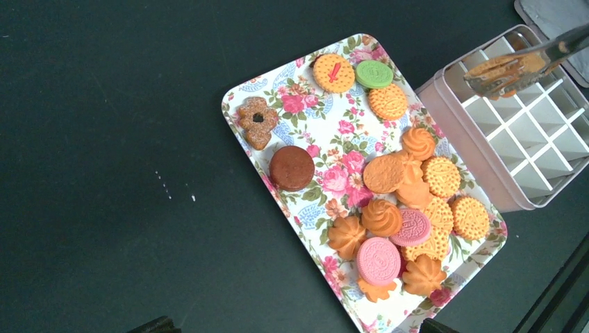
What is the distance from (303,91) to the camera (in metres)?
0.34

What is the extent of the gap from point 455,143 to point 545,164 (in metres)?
0.11

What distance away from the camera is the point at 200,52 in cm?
32.1

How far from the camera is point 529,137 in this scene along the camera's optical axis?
353 millimetres

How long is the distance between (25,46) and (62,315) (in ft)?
0.80

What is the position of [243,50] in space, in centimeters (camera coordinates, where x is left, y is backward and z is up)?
(5.9, -33.4, 13.0)

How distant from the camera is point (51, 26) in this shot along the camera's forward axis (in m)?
0.29

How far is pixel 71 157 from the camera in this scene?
0.26 meters

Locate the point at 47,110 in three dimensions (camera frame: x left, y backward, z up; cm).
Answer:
(22.4, -26.8, 5.2)

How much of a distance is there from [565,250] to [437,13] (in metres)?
0.35

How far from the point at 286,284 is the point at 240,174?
0.11 meters

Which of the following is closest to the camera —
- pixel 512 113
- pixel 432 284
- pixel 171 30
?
pixel 432 284

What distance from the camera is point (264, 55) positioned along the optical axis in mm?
339

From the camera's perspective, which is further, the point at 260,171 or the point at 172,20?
the point at 172,20

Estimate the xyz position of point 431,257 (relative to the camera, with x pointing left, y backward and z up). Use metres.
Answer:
(-0.138, -0.308, -0.091)

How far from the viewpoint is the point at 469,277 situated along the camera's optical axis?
311 mm

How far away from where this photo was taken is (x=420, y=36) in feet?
1.34

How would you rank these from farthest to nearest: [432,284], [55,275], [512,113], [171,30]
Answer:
[512,113] > [171,30] > [432,284] > [55,275]

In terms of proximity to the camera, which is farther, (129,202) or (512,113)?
(512,113)

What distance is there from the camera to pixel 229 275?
270mm

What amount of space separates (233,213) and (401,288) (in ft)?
0.60

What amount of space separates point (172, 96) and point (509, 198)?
0.37 m

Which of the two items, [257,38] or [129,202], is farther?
[257,38]
